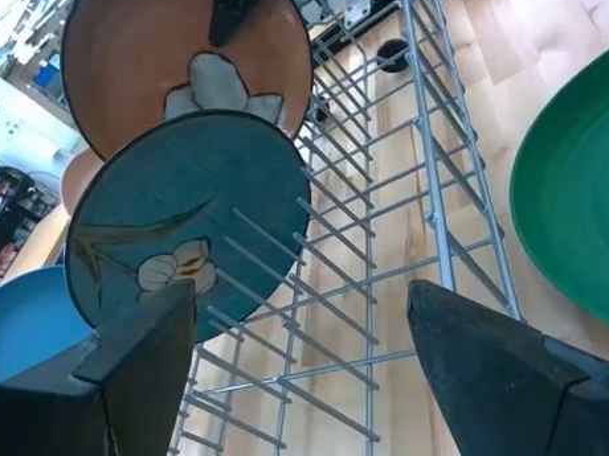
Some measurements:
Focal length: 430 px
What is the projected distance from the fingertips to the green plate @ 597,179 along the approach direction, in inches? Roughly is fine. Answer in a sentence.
Projected onto the approach axis, the distance from the fingertips to the green plate @ 597,179 comes to 7in.
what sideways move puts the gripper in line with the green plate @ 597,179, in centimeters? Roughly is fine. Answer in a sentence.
Taken left-right from the claw, the green plate @ 597,179 is located 22cm to the right.
